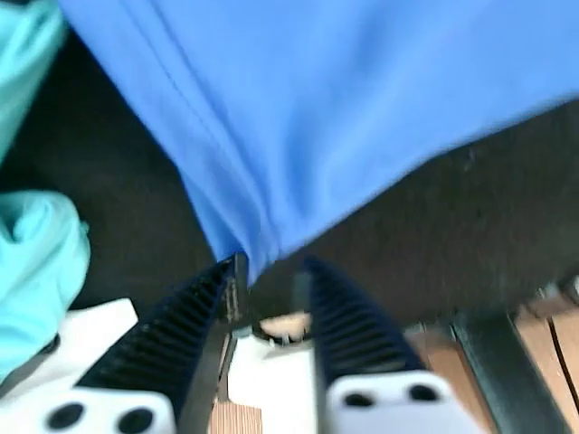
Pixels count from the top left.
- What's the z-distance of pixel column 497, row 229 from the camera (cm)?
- roughly 17.9cm
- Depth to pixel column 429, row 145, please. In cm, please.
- roughly 14.1cm
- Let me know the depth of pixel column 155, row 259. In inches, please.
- roughly 7.1in
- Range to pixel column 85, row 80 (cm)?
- roughly 12.9cm
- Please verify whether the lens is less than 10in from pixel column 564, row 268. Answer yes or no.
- yes
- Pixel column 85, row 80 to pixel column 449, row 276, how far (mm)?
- roughly 173mm
